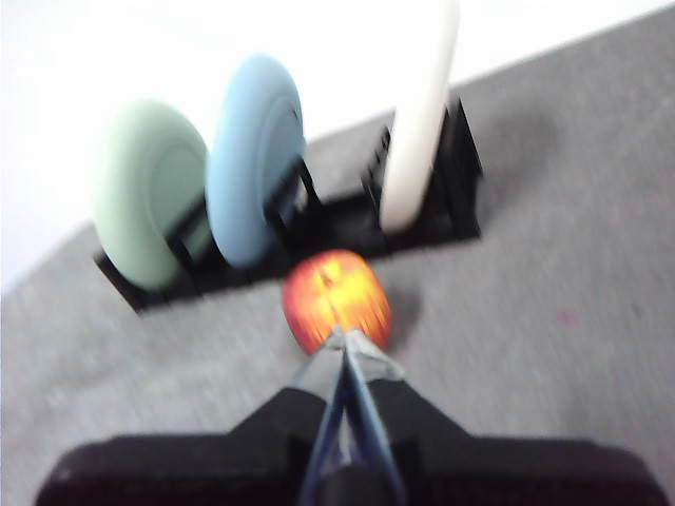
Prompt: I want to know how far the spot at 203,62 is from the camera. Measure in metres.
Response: approx. 0.798 m

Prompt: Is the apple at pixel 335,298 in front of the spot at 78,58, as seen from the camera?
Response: yep

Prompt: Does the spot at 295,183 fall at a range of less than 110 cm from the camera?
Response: yep

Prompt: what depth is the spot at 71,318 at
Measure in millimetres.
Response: approx. 628 mm

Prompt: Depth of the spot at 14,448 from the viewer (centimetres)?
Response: approx. 43.0 cm

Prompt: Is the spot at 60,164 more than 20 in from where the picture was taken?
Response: yep

